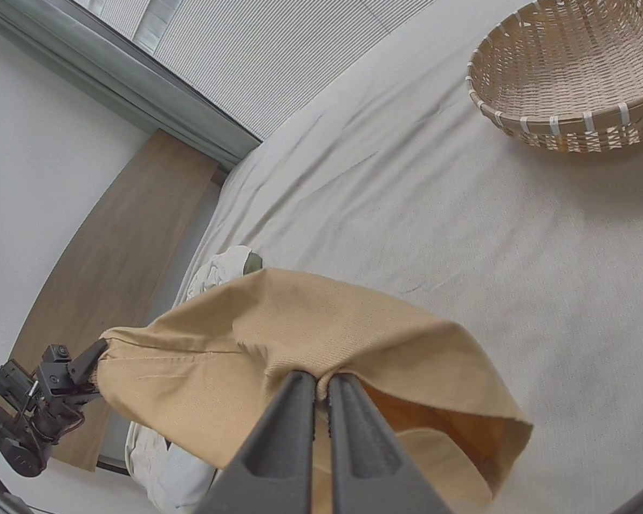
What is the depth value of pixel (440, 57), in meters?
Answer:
0.495
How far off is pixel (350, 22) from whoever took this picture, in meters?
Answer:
0.895
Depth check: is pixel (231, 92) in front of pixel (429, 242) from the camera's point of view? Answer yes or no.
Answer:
no
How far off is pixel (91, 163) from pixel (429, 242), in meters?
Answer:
1.443
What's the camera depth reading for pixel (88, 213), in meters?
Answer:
0.964
